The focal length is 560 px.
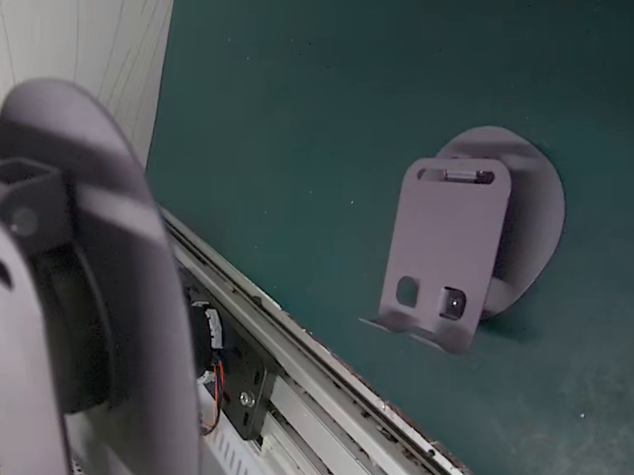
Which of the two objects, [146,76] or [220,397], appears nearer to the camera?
[220,397]

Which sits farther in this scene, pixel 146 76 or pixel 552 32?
pixel 146 76

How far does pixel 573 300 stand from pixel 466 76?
0.119 meters

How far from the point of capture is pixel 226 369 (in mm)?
466

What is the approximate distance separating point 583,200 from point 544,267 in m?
0.029

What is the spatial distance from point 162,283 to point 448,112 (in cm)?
27.8

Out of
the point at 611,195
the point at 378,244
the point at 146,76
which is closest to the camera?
the point at 611,195

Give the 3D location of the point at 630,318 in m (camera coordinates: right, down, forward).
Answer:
(0.111, 0.031, 0.254)

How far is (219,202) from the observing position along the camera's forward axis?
528mm

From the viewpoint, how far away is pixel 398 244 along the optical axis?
1.051ft

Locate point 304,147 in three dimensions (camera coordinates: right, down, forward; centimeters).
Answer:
(-1.4, -5.9, 43.2)

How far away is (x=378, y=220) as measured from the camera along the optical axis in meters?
0.366

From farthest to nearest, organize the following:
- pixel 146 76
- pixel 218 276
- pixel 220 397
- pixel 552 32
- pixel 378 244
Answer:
pixel 146 76, pixel 218 276, pixel 220 397, pixel 378 244, pixel 552 32

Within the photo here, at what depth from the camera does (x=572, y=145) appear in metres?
0.282

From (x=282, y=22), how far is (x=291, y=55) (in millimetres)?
33

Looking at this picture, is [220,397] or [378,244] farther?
[220,397]

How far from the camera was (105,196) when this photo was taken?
8.2 cm

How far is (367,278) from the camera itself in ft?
1.201

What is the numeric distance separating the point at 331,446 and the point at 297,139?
0.206m

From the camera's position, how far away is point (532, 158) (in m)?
0.295

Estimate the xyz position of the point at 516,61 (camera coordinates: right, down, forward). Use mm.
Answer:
(83, -72, 308)

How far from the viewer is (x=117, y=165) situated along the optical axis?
79 mm

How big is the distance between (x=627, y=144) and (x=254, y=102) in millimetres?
290
